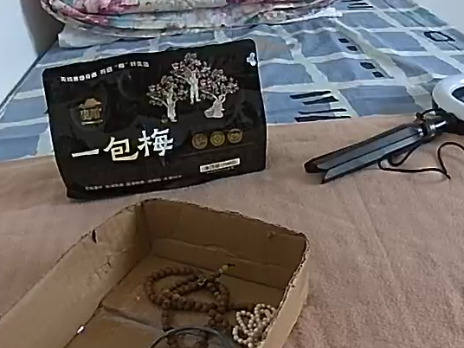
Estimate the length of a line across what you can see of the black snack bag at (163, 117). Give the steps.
Physical size ≈ 23.7 cm
Edges: (49, 135), (263, 103)
Size in the image = sqrt((263 - 49)^2 + (135 - 103)^2) = 216 px
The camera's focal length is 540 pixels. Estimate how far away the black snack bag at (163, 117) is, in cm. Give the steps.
Distance = focal length * physical size / size in the image = 540 * 23.7 / 216 = 59.2 cm
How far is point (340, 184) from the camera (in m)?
0.58
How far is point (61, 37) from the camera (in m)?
1.19
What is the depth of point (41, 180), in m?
0.64
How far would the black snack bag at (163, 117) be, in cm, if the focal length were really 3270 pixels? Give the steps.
Distance = focal length * physical size / size in the image = 3270 * 23.7 / 216 = 358.8 cm
